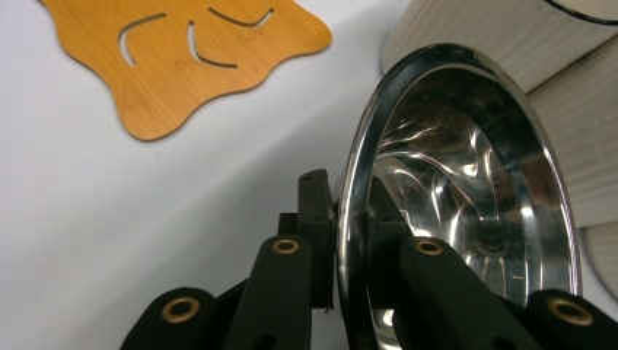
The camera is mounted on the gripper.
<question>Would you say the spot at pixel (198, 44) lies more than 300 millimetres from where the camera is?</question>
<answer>No.</answer>
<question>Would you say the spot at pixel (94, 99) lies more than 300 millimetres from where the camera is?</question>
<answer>No.</answer>
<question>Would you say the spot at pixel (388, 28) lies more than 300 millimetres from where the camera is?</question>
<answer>No.</answer>
